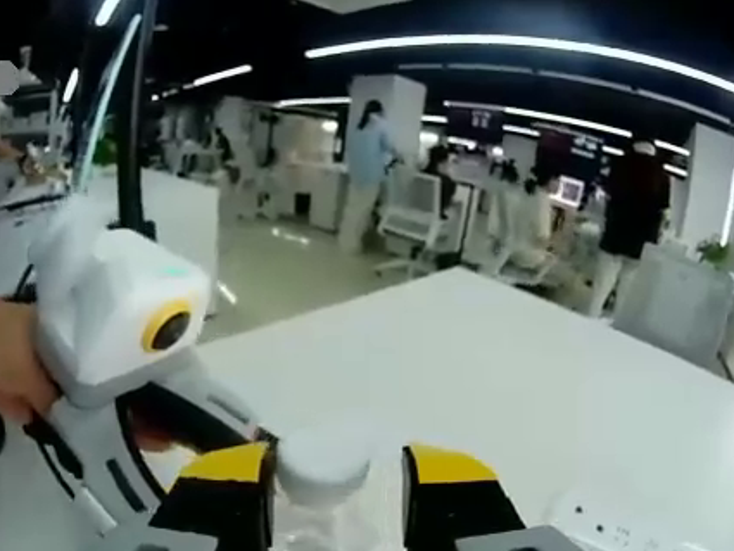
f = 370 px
**Question:** Tell me the distance from the viewpoint to the cap at (322,463). Measure in cm. No need to be exact. Answer in a sentence.
**Answer:** The z-distance from the camera to the cap at (322,463) is 10 cm.

**Question:** Give me the depth of the surface at (49,413). Measure in cm. No need to be exact. Answer in a sentence.
**Answer:** The depth at the surface at (49,413) is 10 cm.

**Question:** The surface at (161,25) — depth in cm? No need to be exact. Answer in a sentence.
**Answer:** The surface at (161,25) is at a depth of 319 cm.

**Question:** Depth order question: does the surface at (132,278) come after the surface at (354,247) going away from the camera?
**Answer:** Nope

**Question:** Do you think the surface at (569,228) or the surface at (254,152) is closer to the camera? Answer in a sentence.
**Answer:** Of the surface at (569,228) and the surface at (254,152), the shallower in depth is the surface at (569,228).

**Question:** I'd like to know the distance between the cap at (322,463) and the surface at (354,247). Measure in cm. No need to be exact. Answer in a sentence.
**Answer:** As the crow flies, the cap at (322,463) to the surface at (354,247) is 347 cm.

